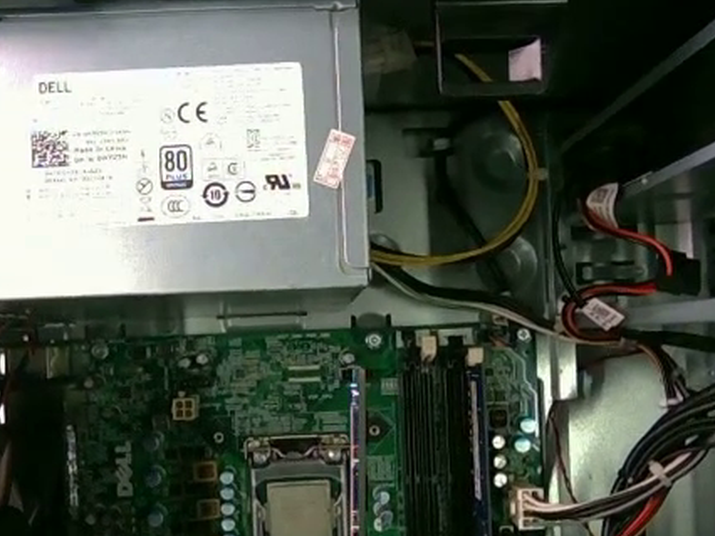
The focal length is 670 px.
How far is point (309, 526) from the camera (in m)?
0.314
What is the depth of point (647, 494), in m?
0.267
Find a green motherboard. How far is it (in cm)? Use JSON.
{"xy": [240, 471], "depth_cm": 31.7}
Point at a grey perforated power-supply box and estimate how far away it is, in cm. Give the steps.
Location: (140, 148)
Edge pixels: (124, 4), (124, 294)
Apparent size = 294 - 4 = 290 px
Real size ~ 7.9 cm
Distance = focal length * real size / apparent size = 670 * 7.9 / 290 = 18.3 cm
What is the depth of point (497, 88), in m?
0.182
